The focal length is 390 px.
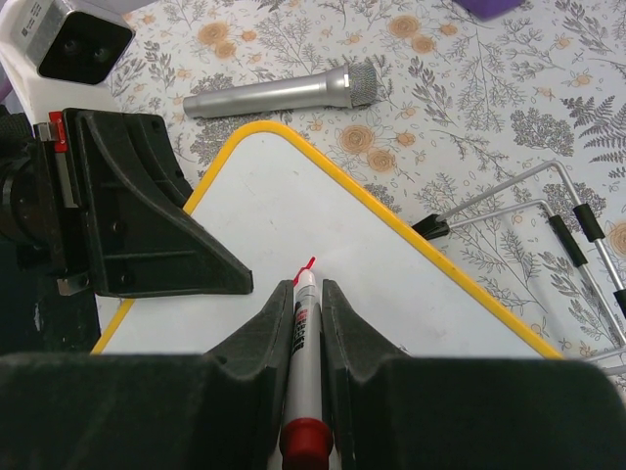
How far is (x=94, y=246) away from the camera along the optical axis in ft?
0.664

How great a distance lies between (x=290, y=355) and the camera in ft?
0.331

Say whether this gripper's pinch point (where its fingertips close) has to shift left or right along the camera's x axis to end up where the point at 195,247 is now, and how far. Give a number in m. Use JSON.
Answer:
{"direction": "left", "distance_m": 0.062}

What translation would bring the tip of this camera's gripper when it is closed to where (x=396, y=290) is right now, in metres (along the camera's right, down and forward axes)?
(0.042, 0.006, 0.040)

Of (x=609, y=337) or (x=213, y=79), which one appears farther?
(x=213, y=79)

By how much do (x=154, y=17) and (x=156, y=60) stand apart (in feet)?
0.303

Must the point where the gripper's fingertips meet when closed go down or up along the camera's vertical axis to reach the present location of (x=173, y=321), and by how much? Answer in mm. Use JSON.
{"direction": "down", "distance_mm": 30}

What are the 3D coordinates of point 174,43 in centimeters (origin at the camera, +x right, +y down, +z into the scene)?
(-19.9, -28.1, 54.7)

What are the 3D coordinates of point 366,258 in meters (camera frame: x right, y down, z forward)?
(0.026, 0.010, 0.192)

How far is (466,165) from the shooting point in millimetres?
410

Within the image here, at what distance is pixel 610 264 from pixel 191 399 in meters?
0.306

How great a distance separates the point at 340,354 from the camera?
0.081 meters

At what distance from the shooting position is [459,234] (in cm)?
38.3

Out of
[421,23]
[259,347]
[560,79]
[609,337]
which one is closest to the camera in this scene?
[259,347]

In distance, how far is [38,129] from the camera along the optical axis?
18.6 cm

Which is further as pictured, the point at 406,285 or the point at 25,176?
the point at 25,176

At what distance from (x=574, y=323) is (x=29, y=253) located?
0.579m

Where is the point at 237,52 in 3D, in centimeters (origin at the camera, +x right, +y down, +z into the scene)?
(-10.4, -25.5, 52.2)

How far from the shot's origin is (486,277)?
1.196ft

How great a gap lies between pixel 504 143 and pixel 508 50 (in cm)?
13.4

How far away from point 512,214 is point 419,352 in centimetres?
25.4

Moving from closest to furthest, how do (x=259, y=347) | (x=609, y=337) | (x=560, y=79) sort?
(x=259, y=347) → (x=609, y=337) → (x=560, y=79)

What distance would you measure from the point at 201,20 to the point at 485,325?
576mm

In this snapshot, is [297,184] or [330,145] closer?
[297,184]

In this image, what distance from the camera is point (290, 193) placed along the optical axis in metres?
0.196

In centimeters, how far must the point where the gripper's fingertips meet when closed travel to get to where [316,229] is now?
5.3

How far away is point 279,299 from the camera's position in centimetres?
12.5
